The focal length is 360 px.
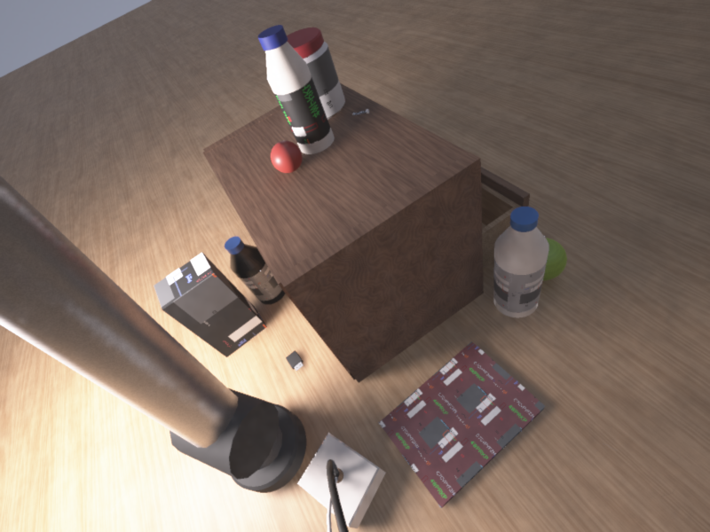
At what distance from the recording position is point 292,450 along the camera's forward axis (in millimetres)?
484

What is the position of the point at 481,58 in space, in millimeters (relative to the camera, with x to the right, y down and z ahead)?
(368, -604, 1042)

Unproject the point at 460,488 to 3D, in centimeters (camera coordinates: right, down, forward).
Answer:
(12.8, 27.1, 43.4)

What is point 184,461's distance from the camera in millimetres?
556

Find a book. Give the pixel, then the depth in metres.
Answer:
[460, 421], 0.470 metres

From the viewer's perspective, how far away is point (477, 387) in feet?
1.607

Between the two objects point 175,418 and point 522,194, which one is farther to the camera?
point 522,194

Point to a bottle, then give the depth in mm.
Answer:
(295,92), 420 mm

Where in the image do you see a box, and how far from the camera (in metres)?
[209,305], 0.566 metres

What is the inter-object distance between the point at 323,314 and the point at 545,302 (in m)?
0.354

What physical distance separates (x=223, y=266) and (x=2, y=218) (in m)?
0.612

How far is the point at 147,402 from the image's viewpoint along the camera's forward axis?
0.316m

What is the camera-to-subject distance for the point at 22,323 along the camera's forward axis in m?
0.232

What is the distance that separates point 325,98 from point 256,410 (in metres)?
0.418

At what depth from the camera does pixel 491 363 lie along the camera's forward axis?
50.4 cm

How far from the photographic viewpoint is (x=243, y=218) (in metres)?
0.440

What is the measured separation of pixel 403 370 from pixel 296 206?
11.66 inches

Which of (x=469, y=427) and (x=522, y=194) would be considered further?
(x=522, y=194)

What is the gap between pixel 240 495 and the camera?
0.503 m

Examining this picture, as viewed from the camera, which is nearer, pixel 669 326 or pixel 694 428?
pixel 694 428

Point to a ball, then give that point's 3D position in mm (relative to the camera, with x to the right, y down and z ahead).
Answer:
(286,156), at (-85, -135, 441)
